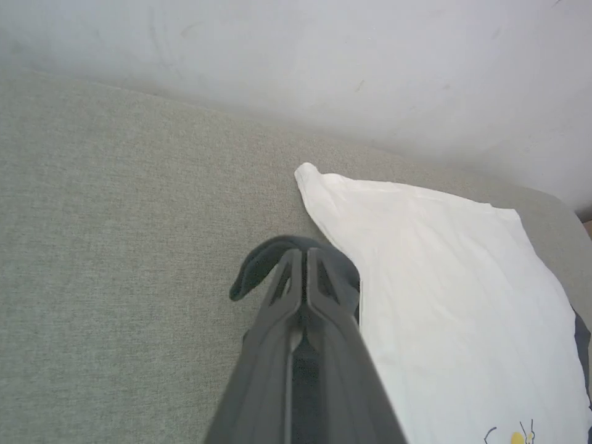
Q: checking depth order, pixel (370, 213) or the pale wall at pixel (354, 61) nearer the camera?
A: Pixel (370, 213)
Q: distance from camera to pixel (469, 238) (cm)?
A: 35.0cm
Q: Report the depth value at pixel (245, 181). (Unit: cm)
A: 27.2cm
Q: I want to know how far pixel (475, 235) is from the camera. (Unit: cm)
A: 35.7cm
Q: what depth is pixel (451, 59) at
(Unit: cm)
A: 40.3cm
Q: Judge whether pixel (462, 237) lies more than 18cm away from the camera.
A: Yes
